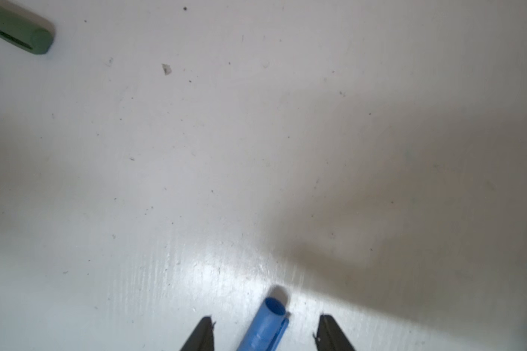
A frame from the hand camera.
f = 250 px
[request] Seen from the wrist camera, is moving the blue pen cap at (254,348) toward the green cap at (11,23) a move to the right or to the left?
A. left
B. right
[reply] A. left
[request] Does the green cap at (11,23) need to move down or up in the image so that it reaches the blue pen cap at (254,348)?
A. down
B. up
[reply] A. down
